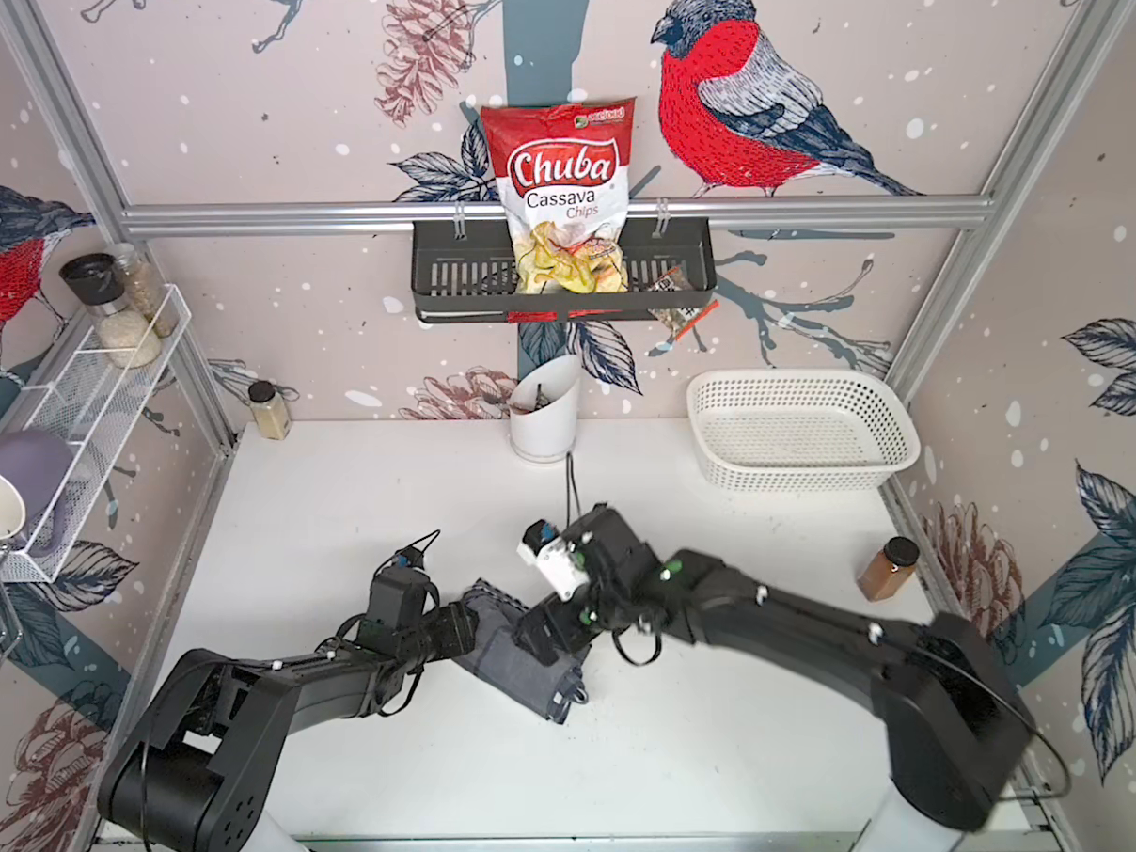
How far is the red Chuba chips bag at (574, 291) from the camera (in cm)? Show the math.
Physical size ≈ 13.7 cm
Edges: (523, 291), (626, 291)
Apparent size = 626 - 523 = 103 px
Focal length ≈ 680 px
Distance = focal length * physical size / apparent size = 680 * 13.7 / 103 = 90.4 cm
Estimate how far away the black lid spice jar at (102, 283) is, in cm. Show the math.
Physical size ≈ 8.0 cm
Edges: (80, 255), (123, 311)
Apparent size = sqrt((123 - 80)^2 + (311 - 255)^2) = 71 px
Distance = focal length * physical size / apparent size = 680 * 8.0 / 71 = 76.6 cm
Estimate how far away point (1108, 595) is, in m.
0.79
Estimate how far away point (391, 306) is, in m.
1.10
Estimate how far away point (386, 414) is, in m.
1.26
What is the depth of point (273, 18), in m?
0.79
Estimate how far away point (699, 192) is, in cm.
97.2
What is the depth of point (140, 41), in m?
0.80
